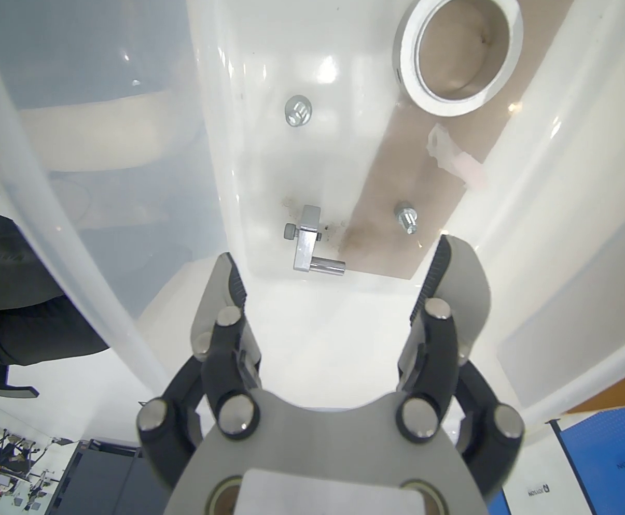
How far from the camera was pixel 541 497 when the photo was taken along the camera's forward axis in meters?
2.566

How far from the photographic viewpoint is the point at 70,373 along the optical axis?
192.3cm

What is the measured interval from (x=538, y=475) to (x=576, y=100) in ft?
14.817

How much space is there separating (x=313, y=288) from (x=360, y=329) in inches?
2.94

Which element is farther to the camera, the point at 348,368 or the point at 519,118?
the point at 348,368

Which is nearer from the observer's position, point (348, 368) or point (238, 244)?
point (238, 244)

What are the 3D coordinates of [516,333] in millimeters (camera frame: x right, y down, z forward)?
(209, 77, 241)

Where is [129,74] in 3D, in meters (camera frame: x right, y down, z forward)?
(-0.081, -0.081, 0.103)

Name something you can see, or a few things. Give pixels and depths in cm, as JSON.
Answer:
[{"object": "label", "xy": [332, 498], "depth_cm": 4.7}]

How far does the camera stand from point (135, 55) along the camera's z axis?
0.098 meters

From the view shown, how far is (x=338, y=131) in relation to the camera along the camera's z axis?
0.121 m

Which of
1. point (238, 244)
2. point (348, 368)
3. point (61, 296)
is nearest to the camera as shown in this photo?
point (238, 244)

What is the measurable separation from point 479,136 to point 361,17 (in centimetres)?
8.1

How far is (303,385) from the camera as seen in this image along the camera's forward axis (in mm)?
333

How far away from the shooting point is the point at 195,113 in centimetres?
11.4

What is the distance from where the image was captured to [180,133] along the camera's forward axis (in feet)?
0.397

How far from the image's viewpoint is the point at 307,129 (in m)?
0.121

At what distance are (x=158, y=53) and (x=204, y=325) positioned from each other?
0.114m
